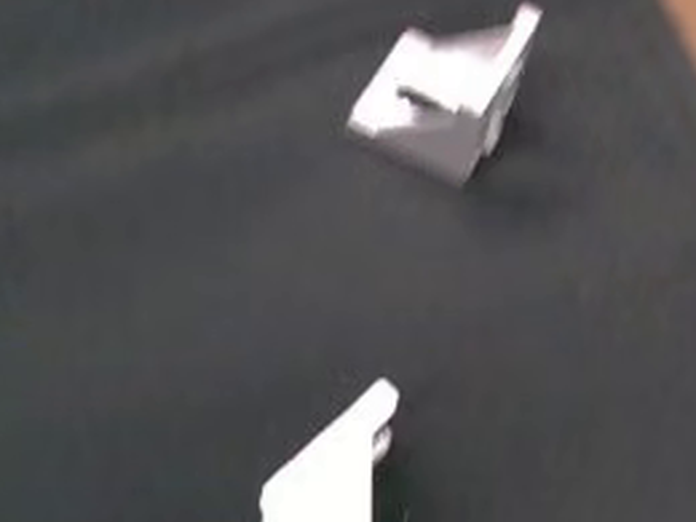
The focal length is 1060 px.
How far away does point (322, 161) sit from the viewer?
0.310m

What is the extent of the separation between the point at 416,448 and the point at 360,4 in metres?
0.144

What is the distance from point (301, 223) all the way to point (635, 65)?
0.389 feet

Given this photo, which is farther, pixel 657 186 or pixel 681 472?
pixel 657 186

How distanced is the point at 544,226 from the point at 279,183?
7.7cm

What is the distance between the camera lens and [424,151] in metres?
0.304

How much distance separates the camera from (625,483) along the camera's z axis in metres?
0.272

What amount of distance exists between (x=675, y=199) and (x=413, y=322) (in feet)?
0.292

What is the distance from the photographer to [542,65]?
0.330 m

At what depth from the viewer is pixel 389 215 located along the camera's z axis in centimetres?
30.3

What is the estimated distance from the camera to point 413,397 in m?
0.280

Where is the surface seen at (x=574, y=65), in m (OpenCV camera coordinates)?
(0.070, -0.060, 0.330)

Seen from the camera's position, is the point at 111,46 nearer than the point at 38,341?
No

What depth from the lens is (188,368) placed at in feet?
0.919

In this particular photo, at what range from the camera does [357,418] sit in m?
0.241

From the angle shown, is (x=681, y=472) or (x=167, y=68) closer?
(x=681, y=472)

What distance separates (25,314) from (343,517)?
0.108 meters

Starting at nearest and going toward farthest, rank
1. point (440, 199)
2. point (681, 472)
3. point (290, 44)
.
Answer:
point (681, 472)
point (440, 199)
point (290, 44)

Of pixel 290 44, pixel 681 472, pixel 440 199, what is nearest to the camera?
pixel 681 472

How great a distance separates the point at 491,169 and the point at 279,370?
0.288 feet

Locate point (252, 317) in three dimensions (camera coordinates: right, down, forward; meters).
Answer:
(-0.026, 0.016, 0.287)

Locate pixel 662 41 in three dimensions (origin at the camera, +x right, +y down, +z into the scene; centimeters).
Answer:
(9.9, -6.9, 33.6)

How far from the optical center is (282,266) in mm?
294
